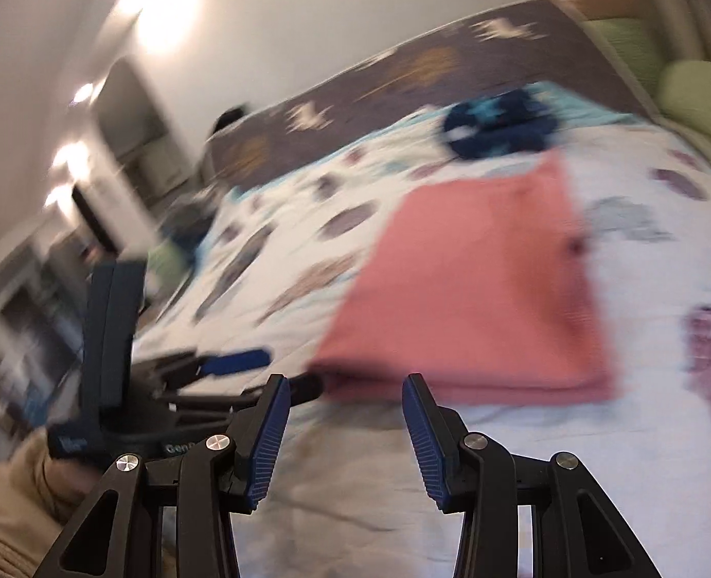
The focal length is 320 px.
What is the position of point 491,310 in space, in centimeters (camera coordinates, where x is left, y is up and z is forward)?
(-8.2, -1.3, 18.0)

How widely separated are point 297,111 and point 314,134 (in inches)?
8.09

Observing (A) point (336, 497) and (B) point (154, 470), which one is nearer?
(B) point (154, 470)

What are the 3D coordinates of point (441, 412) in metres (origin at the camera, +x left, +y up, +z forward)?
(-0.027, -0.038, 0.091)

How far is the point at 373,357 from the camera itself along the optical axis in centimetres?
19.1

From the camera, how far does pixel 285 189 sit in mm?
1191

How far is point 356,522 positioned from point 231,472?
0.103 meters

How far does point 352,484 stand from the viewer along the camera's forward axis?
152 millimetres

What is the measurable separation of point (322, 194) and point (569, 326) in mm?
967

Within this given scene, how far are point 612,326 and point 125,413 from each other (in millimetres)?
273

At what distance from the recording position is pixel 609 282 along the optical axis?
0.555 ft

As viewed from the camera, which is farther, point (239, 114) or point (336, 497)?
point (239, 114)

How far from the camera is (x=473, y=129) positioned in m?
0.465

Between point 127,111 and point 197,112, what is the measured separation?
1.710 m

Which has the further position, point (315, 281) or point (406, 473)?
point (315, 281)

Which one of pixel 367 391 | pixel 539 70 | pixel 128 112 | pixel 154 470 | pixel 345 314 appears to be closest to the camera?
pixel 154 470

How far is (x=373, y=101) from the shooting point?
1.100 meters

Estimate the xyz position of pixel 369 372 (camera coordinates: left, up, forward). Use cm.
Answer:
(-0.8, -5.1, 19.0)

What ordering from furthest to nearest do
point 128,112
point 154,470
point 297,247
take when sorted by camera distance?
point 128,112 → point 297,247 → point 154,470

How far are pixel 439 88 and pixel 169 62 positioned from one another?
1.766 meters

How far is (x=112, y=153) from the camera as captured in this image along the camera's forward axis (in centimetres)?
266.5

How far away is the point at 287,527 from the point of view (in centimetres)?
14.3

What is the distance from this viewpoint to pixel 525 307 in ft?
0.553
